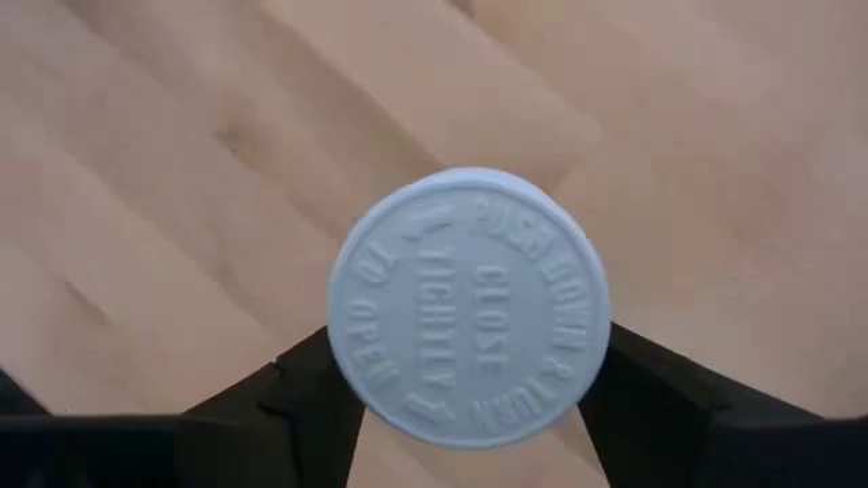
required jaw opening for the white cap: 4.4 centimeters
